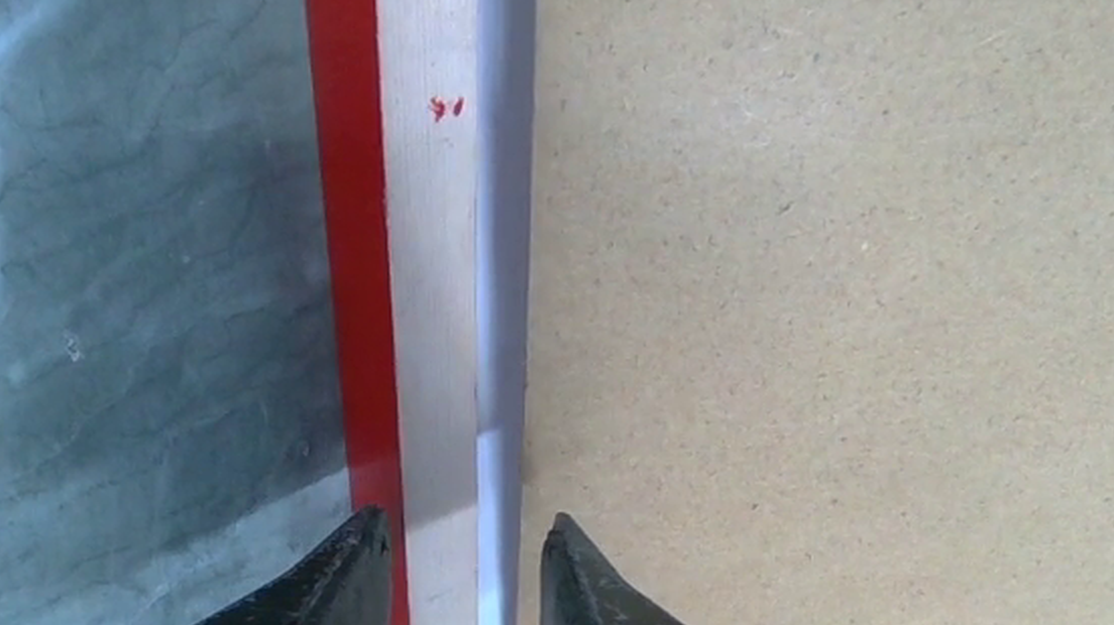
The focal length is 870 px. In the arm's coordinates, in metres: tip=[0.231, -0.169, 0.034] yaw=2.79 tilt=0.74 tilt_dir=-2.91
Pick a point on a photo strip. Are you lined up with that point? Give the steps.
Photo strip: at (503, 339)
Where the gripper would land, going straight down: (398, 470)
Gap right in the image: about 0.019 m
Gap up in the image: about 0.024 m
Image right, in the arm's axes = (cos(yaw), sin(yaw)) = (cos(2.79), sin(2.79)) = (-0.939, 0.344)
Image up, in the arm's axes = (-sin(yaw), cos(yaw)) = (-0.344, -0.939)
Move = gap right * image right + gap up * image up = 0.019 * (-0.939, 0.344) + 0.024 * (-0.344, -0.939) = (-0.026, -0.016) m
New position = tip + move = (0.231, -0.169) + (-0.026, -0.016) = (0.205, -0.185) m
Distance to move = sqrt((-0.026)^2 + (-0.016)^2) = 0.031 m
Lined up (within 0.02 m)? 0.031 >= 0.02, so no
